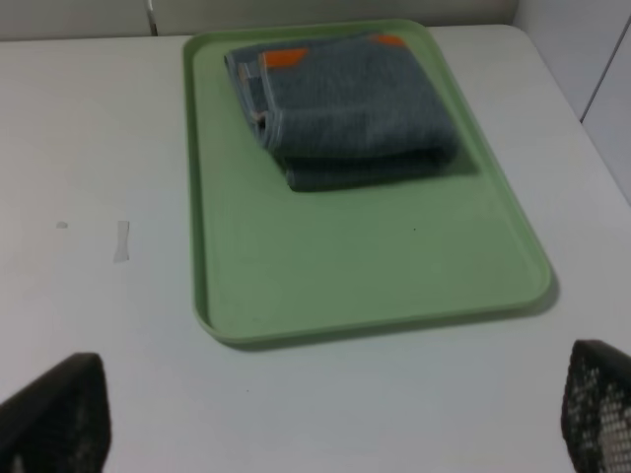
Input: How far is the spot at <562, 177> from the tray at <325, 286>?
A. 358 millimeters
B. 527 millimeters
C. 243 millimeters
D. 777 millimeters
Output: C
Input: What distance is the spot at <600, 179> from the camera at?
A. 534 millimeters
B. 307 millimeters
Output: A
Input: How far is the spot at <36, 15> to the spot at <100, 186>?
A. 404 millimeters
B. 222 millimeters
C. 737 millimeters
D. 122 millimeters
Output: B
